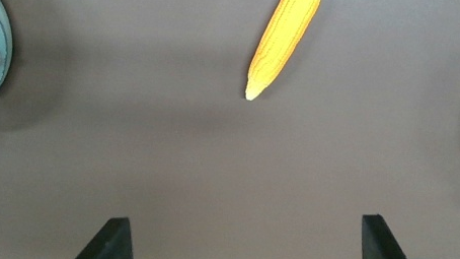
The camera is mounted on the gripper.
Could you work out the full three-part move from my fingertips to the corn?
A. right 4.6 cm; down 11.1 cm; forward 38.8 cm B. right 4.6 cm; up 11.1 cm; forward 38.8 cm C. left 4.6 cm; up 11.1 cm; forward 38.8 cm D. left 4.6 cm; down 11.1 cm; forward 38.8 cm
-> B. right 4.6 cm; up 11.1 cm; forward 38.8 cm
